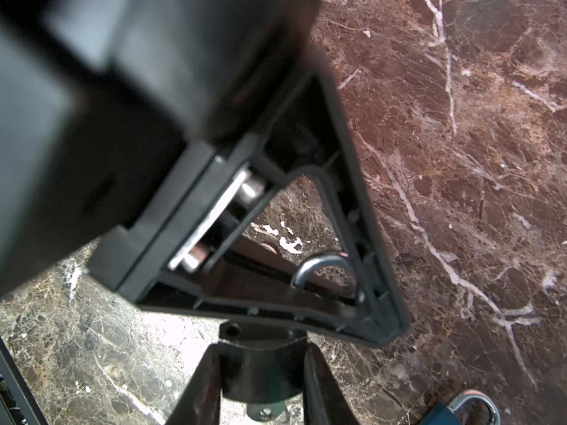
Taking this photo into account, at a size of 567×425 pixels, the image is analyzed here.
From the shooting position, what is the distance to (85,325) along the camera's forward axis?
0.194 m

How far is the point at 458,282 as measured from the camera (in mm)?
211

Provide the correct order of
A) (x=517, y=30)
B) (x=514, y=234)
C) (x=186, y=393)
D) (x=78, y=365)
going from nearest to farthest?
(x=186, y=393) < (x=78, y=365) < (x=514, y=234) < (x=517, y=30)

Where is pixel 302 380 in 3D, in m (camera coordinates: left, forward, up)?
(-0.006, 0.075, -0.050)

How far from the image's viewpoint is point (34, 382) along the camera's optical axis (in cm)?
18.2

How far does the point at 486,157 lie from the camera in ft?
0.770

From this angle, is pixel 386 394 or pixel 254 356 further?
pixel 386 394

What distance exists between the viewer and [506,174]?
9.11 inches

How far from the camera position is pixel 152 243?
47 millimetres

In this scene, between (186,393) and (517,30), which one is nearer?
(186,393)

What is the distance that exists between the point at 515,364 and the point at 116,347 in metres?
0.324

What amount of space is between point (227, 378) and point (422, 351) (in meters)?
0.191

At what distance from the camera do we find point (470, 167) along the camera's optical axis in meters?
0.232

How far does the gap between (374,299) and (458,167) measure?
213 millimetres

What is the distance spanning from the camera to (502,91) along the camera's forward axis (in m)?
0.249

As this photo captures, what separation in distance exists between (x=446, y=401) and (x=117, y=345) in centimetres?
27.1

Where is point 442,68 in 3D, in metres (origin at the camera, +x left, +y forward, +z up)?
(-0.152, 0.253, 0.131)

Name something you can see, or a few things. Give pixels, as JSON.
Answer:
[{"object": "silver shackle", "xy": [306, 265]}]
